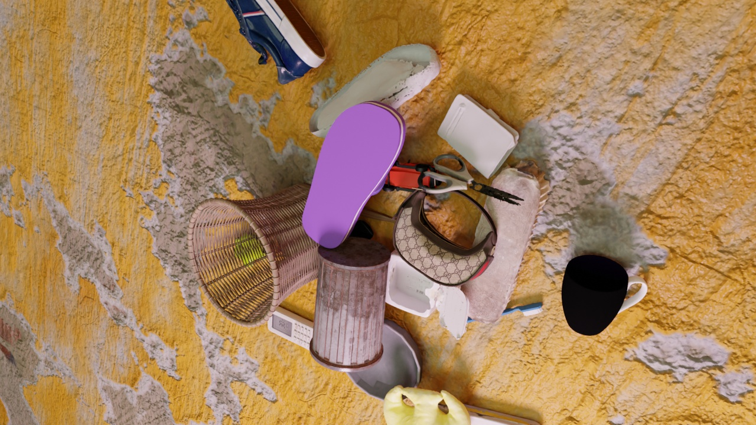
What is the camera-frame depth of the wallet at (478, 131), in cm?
81.7
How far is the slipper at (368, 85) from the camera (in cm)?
86.1
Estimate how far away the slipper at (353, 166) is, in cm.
85.3
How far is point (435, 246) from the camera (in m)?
0.803
